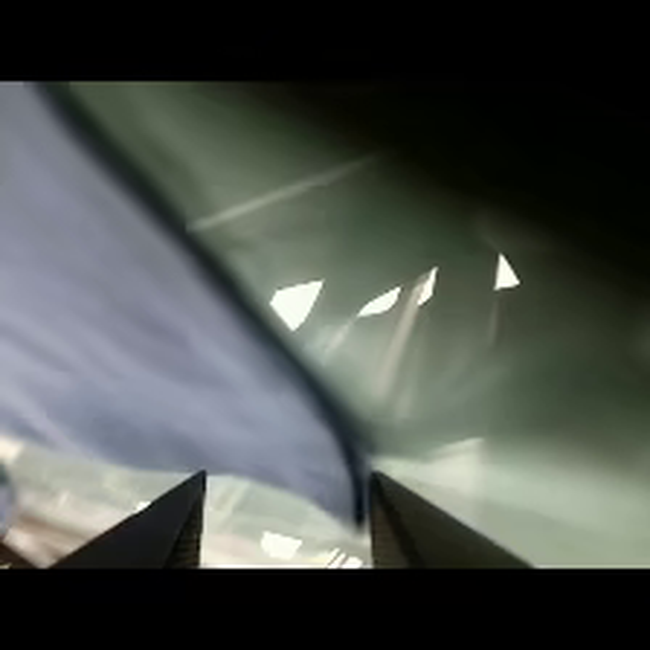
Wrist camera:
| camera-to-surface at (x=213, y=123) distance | 125 millimeters |
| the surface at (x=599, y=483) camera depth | 153 millimeters |
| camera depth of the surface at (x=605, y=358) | 123 millimeters |
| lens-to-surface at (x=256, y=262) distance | 152 millimeters |
